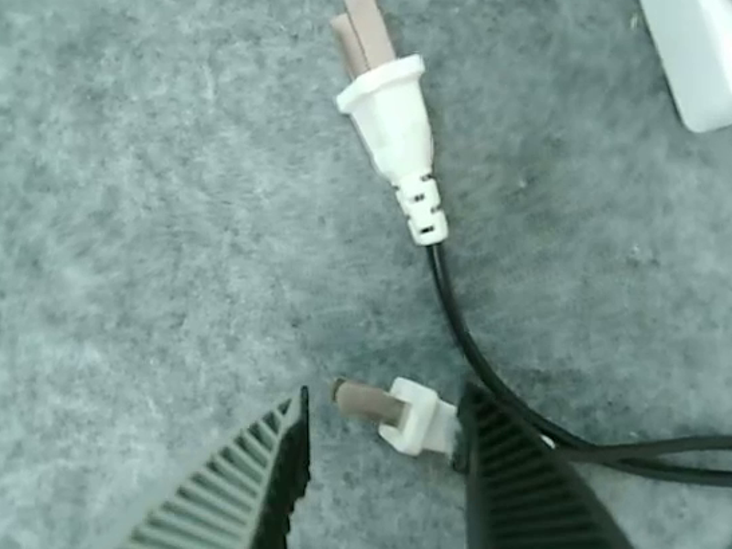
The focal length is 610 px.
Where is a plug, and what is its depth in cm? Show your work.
Location: (382, 101)
Edges: (354, 123), (426, 113)
Apparent size = √((426 - 354)² + (123 - 113)²) = 73 px
Real size ≈ 1.4 cm
Depth = focal length × real size / apparent size = 610 × 1.4 / 73 = 11.7 cm
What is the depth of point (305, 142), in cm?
12.3
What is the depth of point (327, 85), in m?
0.121
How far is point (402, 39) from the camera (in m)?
0.122
